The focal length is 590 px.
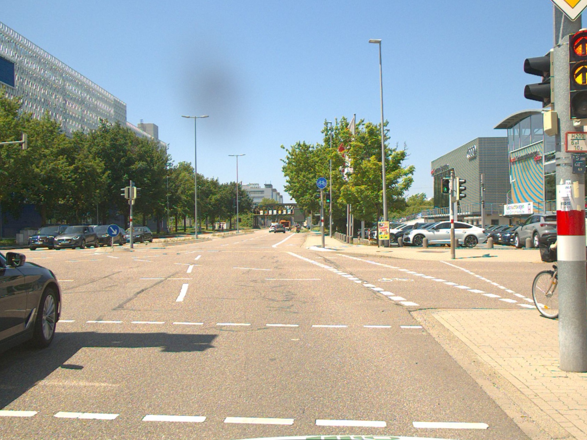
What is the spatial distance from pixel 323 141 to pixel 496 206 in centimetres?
2472

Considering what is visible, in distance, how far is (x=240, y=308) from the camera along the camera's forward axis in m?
10.0

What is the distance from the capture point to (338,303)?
422 inches

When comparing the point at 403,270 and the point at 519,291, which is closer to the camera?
the point at 519,291

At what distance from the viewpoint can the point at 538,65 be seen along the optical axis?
20.1 ft

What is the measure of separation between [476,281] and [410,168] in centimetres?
1908

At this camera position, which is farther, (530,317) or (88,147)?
(88,147)

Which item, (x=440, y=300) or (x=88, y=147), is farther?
(x=88, y=147)

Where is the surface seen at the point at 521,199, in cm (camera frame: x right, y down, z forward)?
(2324, -199, 5950)

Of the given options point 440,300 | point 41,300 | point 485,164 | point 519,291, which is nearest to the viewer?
point 41,300

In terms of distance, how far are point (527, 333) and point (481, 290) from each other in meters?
4.76

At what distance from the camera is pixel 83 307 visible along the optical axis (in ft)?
33.4

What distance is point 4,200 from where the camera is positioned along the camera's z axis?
56205 mm

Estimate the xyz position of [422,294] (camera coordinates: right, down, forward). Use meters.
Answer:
(2.58, 1.42, 11.72)

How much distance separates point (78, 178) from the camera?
6959 cm

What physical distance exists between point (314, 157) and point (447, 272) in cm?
5060

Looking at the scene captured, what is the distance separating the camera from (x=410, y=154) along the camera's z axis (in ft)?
108

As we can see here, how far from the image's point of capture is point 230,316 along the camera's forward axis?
360 inches

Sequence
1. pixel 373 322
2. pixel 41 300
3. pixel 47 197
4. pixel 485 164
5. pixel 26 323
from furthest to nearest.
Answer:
pixel 485 164
pixel 47 197
pixel 373 322
pixel 41 300
pixel 26 323

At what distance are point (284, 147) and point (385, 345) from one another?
60607mm

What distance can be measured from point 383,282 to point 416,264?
5.74 metres

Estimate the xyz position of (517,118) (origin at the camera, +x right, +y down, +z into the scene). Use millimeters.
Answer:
(23110, -9975, 60188)

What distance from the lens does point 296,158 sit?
6556 centimetres
